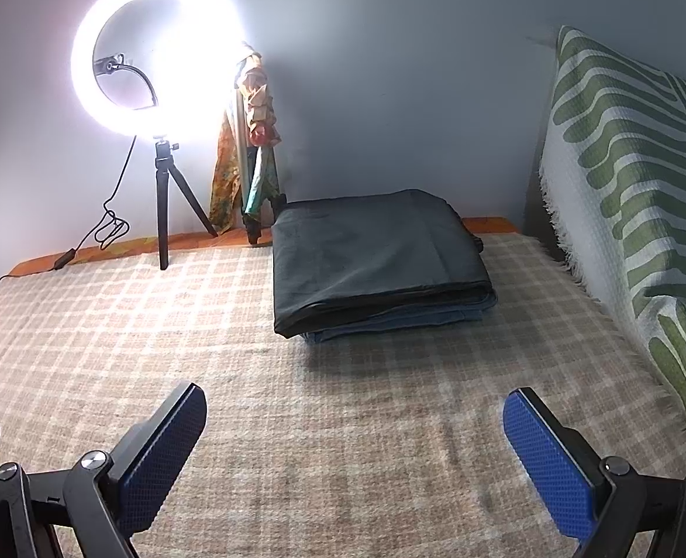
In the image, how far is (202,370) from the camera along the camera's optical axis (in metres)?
0.371

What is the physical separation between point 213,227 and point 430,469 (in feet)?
1.859

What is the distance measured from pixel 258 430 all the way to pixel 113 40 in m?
0.600

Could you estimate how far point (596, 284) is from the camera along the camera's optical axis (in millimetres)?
474

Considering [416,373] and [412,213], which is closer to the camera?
[416,373]

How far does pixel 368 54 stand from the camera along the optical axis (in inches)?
20.44

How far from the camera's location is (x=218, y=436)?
0.298 m

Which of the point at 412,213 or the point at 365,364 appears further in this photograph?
the point at 412,213

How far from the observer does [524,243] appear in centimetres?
59.7

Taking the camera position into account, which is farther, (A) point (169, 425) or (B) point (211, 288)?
(B) point (211, 288)

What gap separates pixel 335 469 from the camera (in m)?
0.271

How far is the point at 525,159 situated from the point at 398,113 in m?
0.291

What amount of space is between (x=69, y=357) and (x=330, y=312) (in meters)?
0.373

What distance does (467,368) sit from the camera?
0.365m

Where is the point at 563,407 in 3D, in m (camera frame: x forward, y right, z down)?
(0.307, 0.231, 0.135)

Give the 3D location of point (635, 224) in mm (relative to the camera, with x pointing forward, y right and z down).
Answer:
(403, 442, -83)

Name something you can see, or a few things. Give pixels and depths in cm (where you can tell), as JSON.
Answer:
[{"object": "green-striped throw", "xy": [671, 225]}, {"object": "bed", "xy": [348, 459], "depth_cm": 27.8}, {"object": "small tripod", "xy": [164, 201], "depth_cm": 54.2}]

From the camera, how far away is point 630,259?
1.381ft
